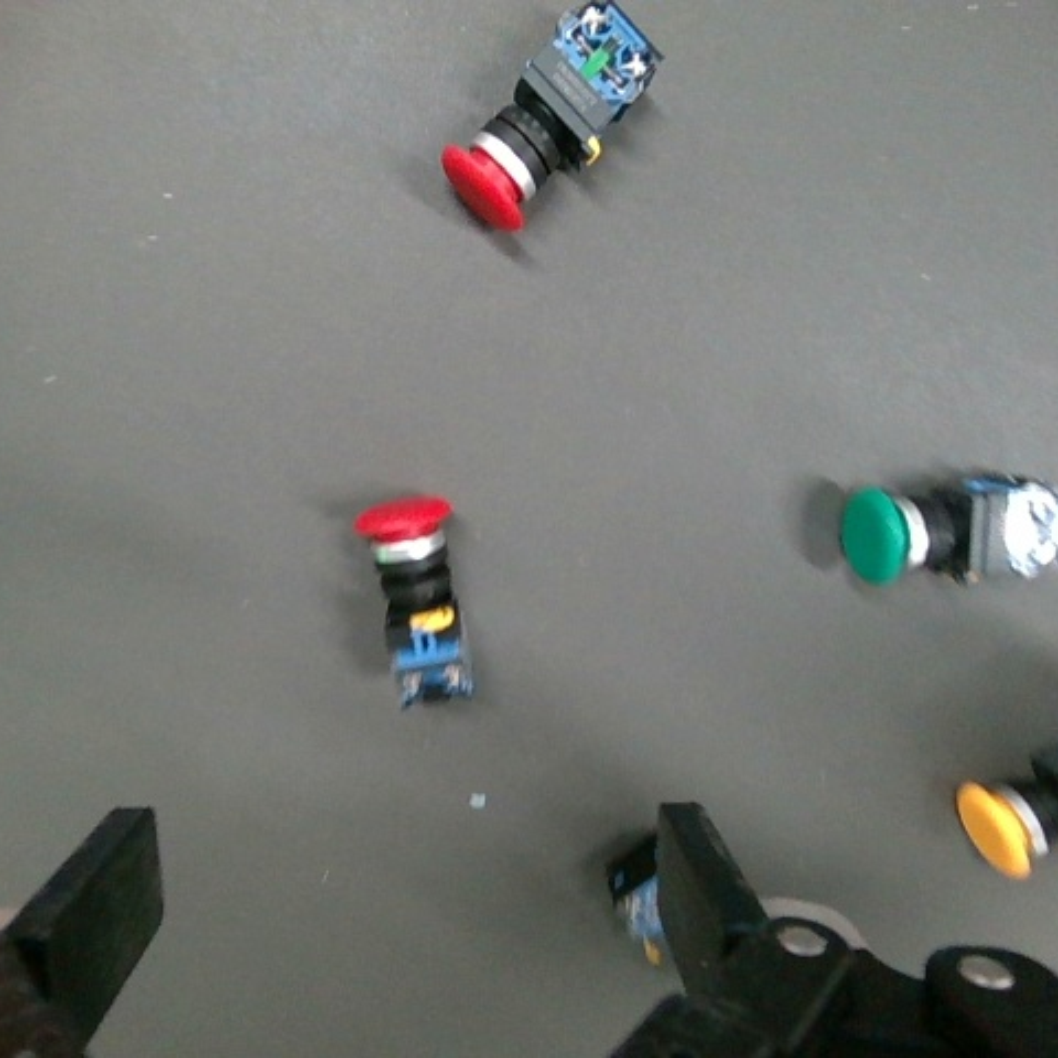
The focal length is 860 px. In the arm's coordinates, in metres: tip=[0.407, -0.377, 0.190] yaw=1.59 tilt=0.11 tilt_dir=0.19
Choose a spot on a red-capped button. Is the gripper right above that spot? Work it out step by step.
Red-capped button: pixel (481, 181)
Spot straight below the gripper: (429, 616)
Error right in the image ≈ 0.022 m
Error up in the image ≈ 0.157 m
Image right, in the arm's axes = (cos(yaw), sin(yaw)) = (cos(1.59), sin(1.59)) = (-0.019, 1.000)
Image up, in the arm's axes = (-sin(yaw), cos(yaw)) = (-1.000, -0.019)
Move = error right × image right + error up × image up = 0.022 × (-0.019, 1.000) + 0.157 × (-1.000, -0.019) = (-0.157, 0.019) m
Target = tip + move = (0.407, -0.377) + (-0.157, 0.019) = (0.250, -0.358) m
Length of the move = √((-0.157)² + 0.019²) = 0.158 m
Lined up (within 0.02 m)? 0.158 ≥ 0.02, so no
